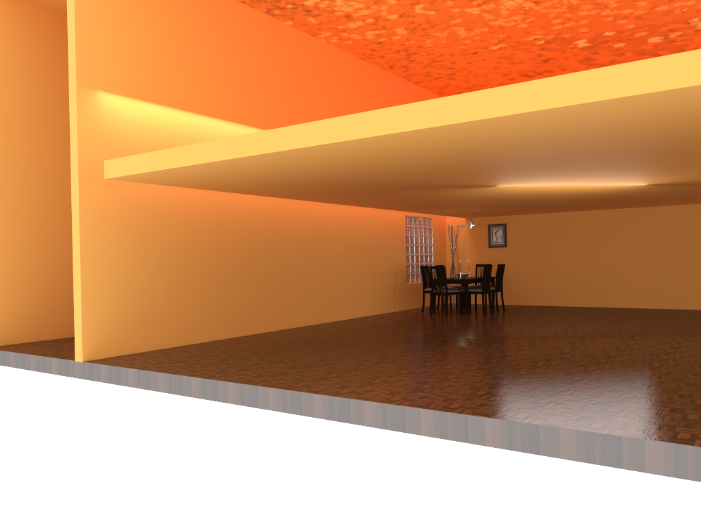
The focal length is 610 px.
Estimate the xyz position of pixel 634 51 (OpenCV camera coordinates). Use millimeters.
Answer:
(4585, -3412, 9809)

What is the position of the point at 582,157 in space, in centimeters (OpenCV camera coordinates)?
(189, -85, 493)

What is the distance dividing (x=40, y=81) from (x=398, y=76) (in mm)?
5858

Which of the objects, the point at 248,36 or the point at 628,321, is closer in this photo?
the point at 248,36

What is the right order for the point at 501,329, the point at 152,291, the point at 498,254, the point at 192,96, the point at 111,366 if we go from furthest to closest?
the point at 498,254 → the point at 501,329 → the point at 192,96 → the point at 152,291 → the point at 111,366

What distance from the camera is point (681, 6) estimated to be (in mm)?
8045

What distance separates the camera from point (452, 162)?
5.05 meters

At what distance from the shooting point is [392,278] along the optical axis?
1060 cm

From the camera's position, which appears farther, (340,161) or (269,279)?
(269,279)

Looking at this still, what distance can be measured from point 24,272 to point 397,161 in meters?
5.08

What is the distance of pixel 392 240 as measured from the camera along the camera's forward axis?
34.9 ft

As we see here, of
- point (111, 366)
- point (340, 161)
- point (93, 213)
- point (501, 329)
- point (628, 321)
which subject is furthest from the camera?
point (628, 321)

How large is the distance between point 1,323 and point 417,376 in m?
5.22

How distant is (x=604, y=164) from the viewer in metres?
5.33

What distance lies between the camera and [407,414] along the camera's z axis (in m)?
3.79

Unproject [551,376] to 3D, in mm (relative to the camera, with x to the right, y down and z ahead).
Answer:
(1540, 868, 4652)

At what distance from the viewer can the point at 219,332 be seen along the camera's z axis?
727 cm

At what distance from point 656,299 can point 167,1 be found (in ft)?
28.5

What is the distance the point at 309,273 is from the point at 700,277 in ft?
20.9

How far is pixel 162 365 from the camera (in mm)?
5526

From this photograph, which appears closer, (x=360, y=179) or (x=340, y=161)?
(x=340, y=161)

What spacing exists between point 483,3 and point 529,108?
520 centimetres

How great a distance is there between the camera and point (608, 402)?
3.79 m
